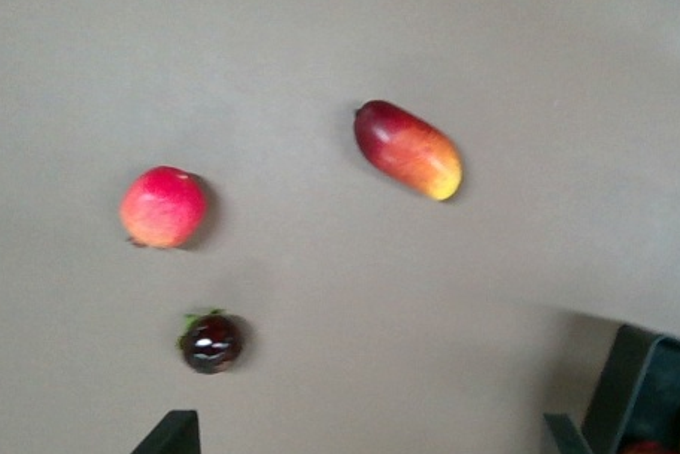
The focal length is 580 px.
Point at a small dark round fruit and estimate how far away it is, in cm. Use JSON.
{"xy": [211, 344], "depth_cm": 56.2}
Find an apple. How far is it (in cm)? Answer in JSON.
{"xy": [164, 203], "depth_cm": 53.9}
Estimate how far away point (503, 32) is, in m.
0.59
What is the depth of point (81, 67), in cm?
60.2
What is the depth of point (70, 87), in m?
0.60
